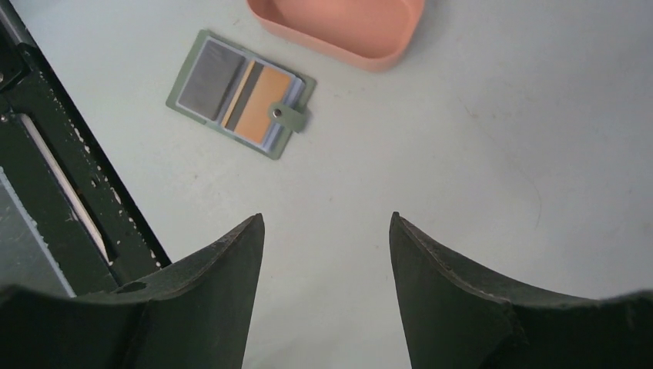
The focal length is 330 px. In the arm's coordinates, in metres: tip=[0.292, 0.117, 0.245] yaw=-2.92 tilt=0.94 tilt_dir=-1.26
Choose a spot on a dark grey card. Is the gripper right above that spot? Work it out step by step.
Dark grey card: at (208, 80)
Spot straight below the gripper: (351, 207)
Offset right in the image ≈ -0.172 m
Offset up in the image ≈ 0.151 m
Image right, in the arm's axes = (cos(yaw), sin(yaw)) = (cos(-2.92), sin(-2.92)) = (-0.976, -0.220)
Image up, in the arm's axes = (-sin(yaw), cos(yaw)) = (0.220, -0.976)
Move = offset right × image right + offset up × image up = -0.172 × (-0.976, -0.220) + 0.151 × (0.220, -0.976) = (0.201, -0.110) m
Target = tip + move = (0.292, 0.117) + (0.201, -0.110) = (0.493, 0.007) m
Distance to move = √(0.201² + (-0.110)²) = 0.229 m
Lined up (within 0.02 m)? 0.229 ≥ 0.02, so no
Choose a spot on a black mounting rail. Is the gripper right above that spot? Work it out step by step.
Black mounting rail: at (69, 184)
Spot straight below the gripper: (351, 207)
Offset right in the image ≈ -0.369 m
Offset up in the image ≈ 0.027 m
Image right, in the arm's axes = (cos(yaw), sin(yaw)) = (cos(-2.92), sin(-2.92)) = (-0.976, -0.220)
Image up, in the arm's axes = (-sin(yaw), cos(yaw)) = (0.220, -0.976)
Move = offset right × image right + offset up × image up = -0.369 × (-0.976, -0.220) + 0.027 × (0.220, -0.976) = (0.366, 0.055) m
Target = tip + move = (0.292, 0.117) + (0.366, 0.055) = (0.658, 0.172) m
Distance to move = √(0.366² + 0.055²) = 0.370 m
Lined up (within 0.02 m)? 0.370 ≥ 0.02, so no
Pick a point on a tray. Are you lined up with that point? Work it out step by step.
Tray: at (346, 27)
Spot straight below the gripper: (351, 207)
Offset right in the image ≈ -0.005 m
Offset up in the image ≈ 0.208 m
Image right, in the arm's axes = (cos(yaw), sin(yaw)) = (cos(-2.92), sin(-2.92)) = (-0.976, -0.220)
Image up, in the arm's axes = (-sin(yaw), cos(yaw)) = (0.220, -0.976)
Move = offset right × image right + offset up × image up = -0.005 × (-0.976, -0.220) + 0.208 × (0.220, -0.976) = (0.051, -0.202) m
Target = tip + move = (0.292, 0.117) + (0.051, -0.202) = (0.343, -0.085) m
Distance to move = √(0.051² + (-0.202)²) = 0.208 m
Lined up (within 0.02 m)? 0.208 ≥ 0.02, so no
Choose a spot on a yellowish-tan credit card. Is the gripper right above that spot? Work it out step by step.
Yellowish-tan credit card: at (260, 107)
Spot straight below the gripper: (351, 207)
Offset right in the image ≈ -0.104 m
Offset up in the image ≈ 0.115 m
Image right, in the arm's axes = (cos(yaw), sin(yaw)) = (cos(-2.92), sin(-2.92)) = (-0.976, -0.220)
Image up, in the arm's axes = (-sin(yaw), cos(yaw)) = (0.220, -0.976)
Move = offset right × image right + offset up × image up = -0.104 × (-0.976, -0.220) + 0.115 × (0.220, -0.976) = (0.127, -0.089) m
Target = tip + move = (0.292, 0.117) + (0.127, -0.089) = (0.419, 0.028) m
Distance to move = √(0.127² + (-0.089)²) = 0.155 m
Lined up (within 0.02 m)? 0.155 ≥ 0.02, so no
